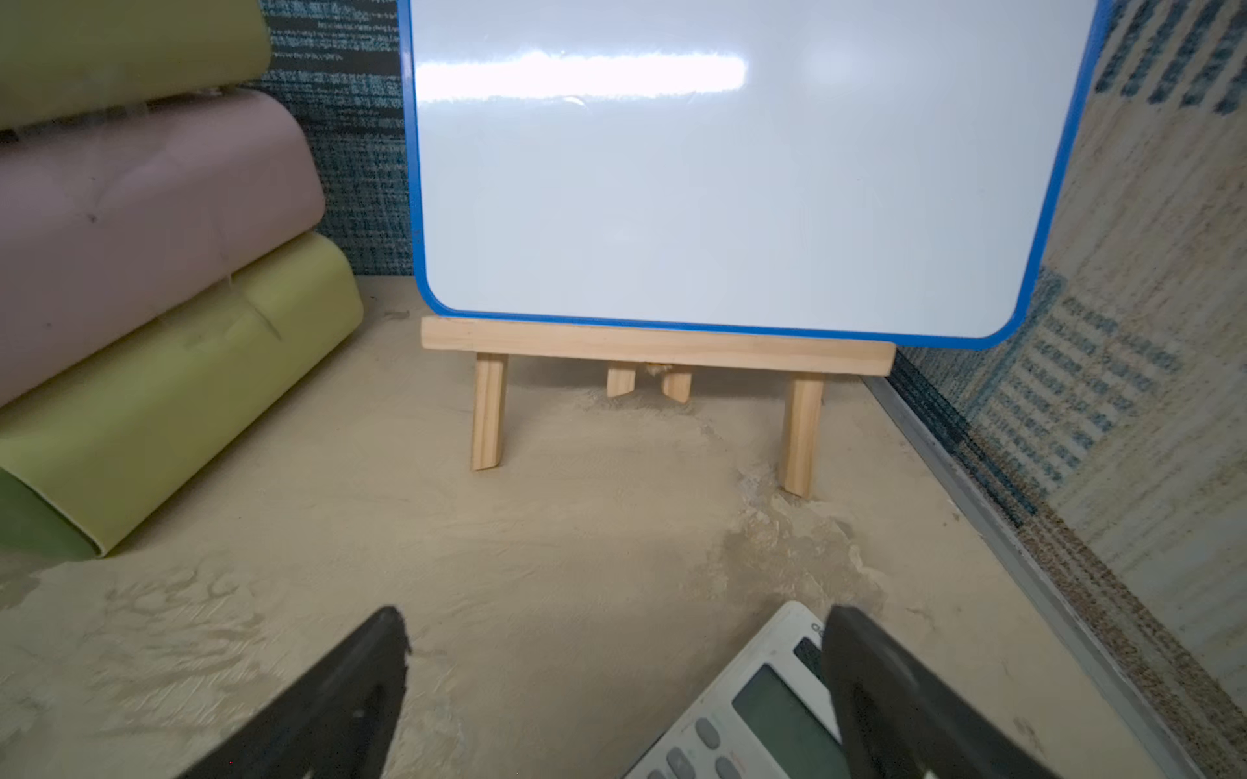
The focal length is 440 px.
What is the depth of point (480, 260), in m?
0.21
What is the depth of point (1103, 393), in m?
0.24
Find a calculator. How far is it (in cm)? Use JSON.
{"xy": [755, 721], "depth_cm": 16.3}
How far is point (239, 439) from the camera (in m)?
0.27
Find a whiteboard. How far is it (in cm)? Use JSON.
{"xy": [730, 167], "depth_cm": 20.1}
